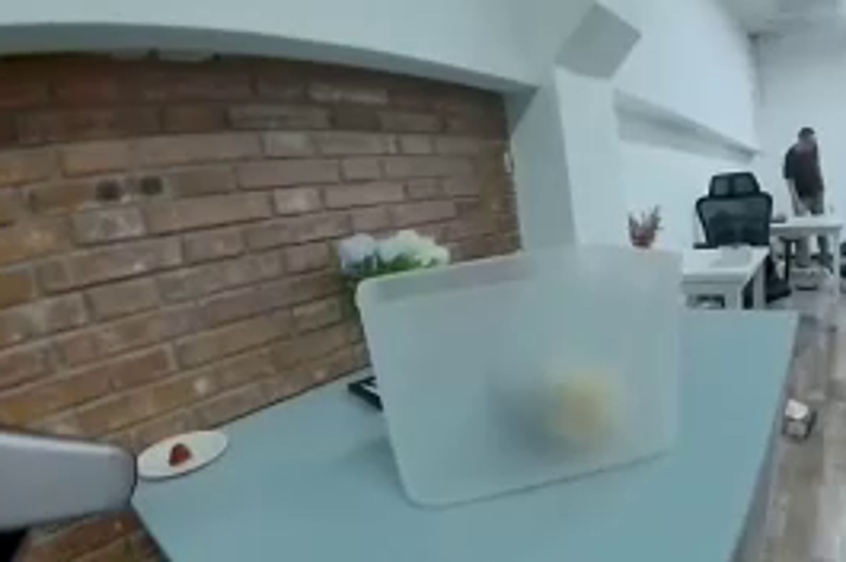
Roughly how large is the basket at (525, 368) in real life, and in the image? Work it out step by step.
Real span ≈ 32.2 cm
Edge pixels: (387, 399), (682, 340)
Span in pixels = √((682 − 387)² + (399 − 340)²) = 301 px
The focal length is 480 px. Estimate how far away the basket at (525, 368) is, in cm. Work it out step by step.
Depth = focal length × real span / span in pixels = 480 × 32.2 / 301 = 51.3 cm
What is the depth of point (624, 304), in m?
0.477
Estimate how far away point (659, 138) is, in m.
2.472
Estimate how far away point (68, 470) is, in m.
0.125
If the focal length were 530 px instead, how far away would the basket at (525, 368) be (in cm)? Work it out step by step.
Depth = focal length × real span / span in pixels = 530 × 32.2 / 301 = 56.7 cm
